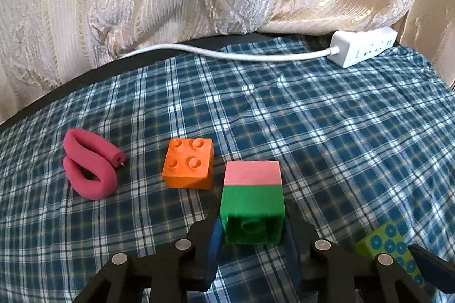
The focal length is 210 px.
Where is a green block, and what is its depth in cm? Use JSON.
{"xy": [251, 214], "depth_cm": 9.7}
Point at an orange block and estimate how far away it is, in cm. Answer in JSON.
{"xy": [188, 167], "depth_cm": 13.5}
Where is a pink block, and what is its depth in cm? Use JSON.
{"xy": [252, 172], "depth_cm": 11.9}
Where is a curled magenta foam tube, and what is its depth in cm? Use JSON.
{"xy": [89, 168], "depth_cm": 13.2}
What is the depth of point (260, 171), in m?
0.119
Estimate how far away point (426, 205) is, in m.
0.135
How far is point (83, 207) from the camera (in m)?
0.127
